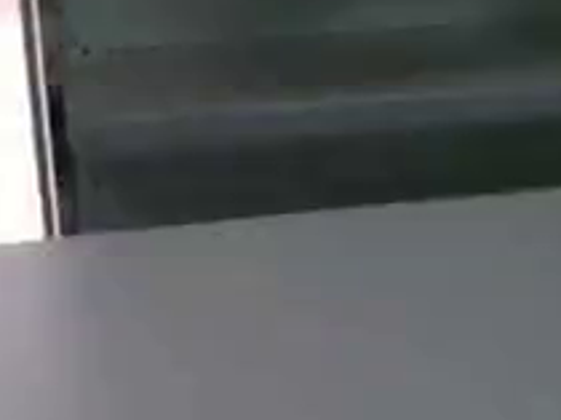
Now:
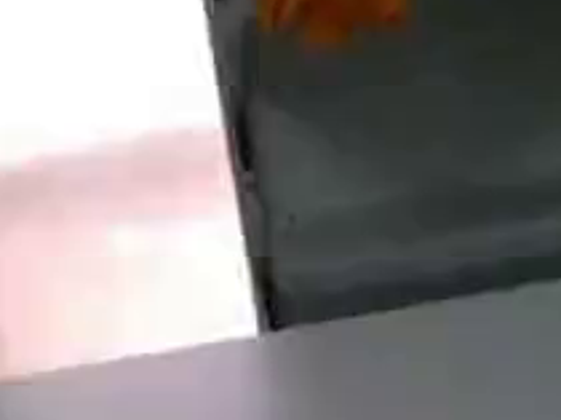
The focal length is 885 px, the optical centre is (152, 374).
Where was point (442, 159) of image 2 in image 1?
[254, 2]
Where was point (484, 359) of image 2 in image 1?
[370, 331]
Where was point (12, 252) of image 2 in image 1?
out of view
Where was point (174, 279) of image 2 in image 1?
out of view
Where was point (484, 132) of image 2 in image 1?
out of view
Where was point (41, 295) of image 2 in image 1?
out of view
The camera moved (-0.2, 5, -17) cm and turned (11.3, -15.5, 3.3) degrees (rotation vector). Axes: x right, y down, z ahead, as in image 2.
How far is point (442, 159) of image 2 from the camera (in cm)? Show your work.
Same point in image 1: (254, 2)
Lens distortion: small
Without the rotation = (254, 2) rotated by (-11.3, 15.5, -3.3) degrees = (479, 166)
Parallax in x = 479 - 442 = 37 px
Pixels from centre = 479 - 152 = 327 px
Depth = (focal length * move right - pixels from centre * move ahead) / parallax = (885 * (-0.2) - 327 * (-17)) / 37 = (-177 - (-5559)) / 37 = 5382 / 37 = 145.5 cm
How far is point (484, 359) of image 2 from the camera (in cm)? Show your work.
Same point in image 1: (370, 331)
Lens distortion: small
Without the rotation = (370, 331) rotated by (-11.3, 15.5, -3.3) degrees = (656, 491)
Parallax in x = 656 - 484 = 172 px
Pixels from centre = 656 - 152 = 504 px
Depth = (focal length * move right - pixels from centre * move ahead) / parallax = (885 * (-0.2) - 504 * (-17)) / 172 = (-177 - (-8568)) / 172 = 8391 / 172 = 48.8 cm
